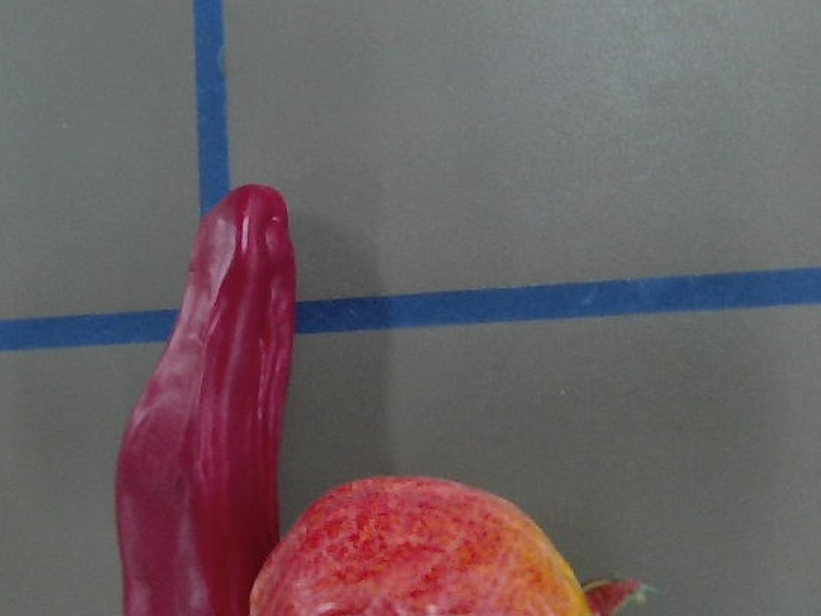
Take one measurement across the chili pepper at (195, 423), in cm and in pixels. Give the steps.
True span: about 4.0 cm
Opposite edges: (131, 418), (281, 430)
Apparent span = sqrt((281 - 131)^2 + (430 - 418)^2) = 150 px
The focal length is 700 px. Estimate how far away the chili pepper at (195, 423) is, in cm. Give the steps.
Depth = focal length * true span / apparent span = 700 * 4.0 / 150 = 18.7 cm
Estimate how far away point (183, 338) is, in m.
0.19
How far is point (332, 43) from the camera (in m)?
0.22
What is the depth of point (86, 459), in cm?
21.5
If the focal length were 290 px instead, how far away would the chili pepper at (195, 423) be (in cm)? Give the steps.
Depth = focal length * true span / apparent span = 290 * 4.0 / 150 = 7.7 cm
